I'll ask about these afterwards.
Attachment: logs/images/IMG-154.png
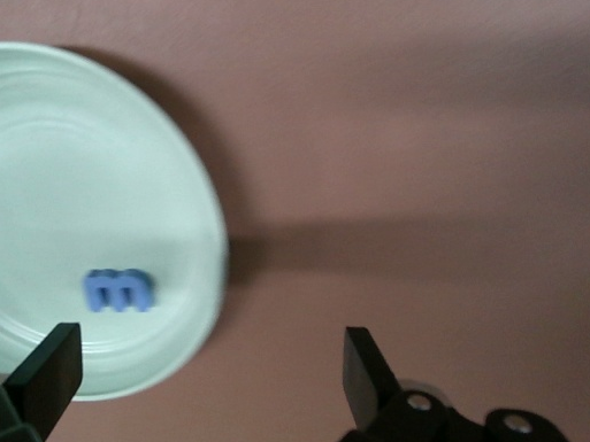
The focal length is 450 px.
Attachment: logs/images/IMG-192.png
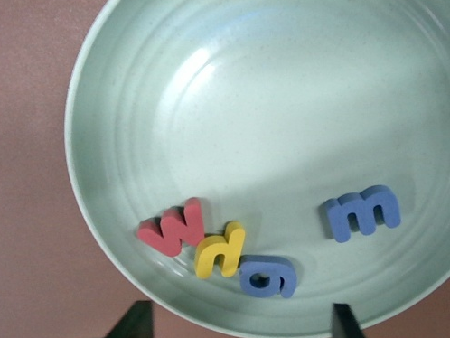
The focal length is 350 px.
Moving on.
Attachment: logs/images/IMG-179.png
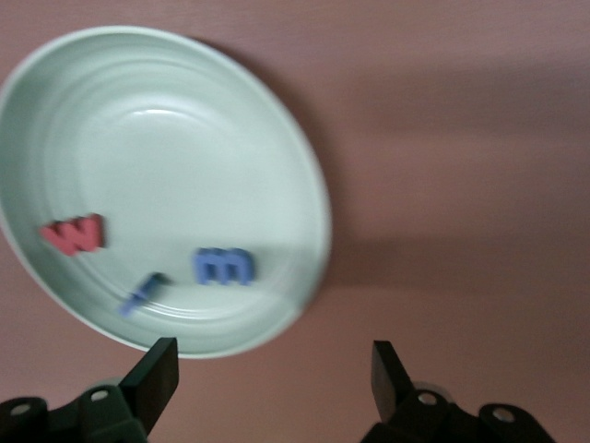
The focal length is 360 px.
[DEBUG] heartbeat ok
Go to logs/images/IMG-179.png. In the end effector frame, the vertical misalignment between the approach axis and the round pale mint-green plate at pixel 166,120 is 11.8 cm up.
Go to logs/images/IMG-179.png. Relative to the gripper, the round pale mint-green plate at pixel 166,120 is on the left.
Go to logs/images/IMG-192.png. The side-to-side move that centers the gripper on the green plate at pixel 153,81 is 4.2 cm to the left.
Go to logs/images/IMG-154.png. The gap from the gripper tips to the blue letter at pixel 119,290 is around 10.1 cm.
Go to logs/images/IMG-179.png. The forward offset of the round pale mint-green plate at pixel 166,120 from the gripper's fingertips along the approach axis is 4.8 cm.
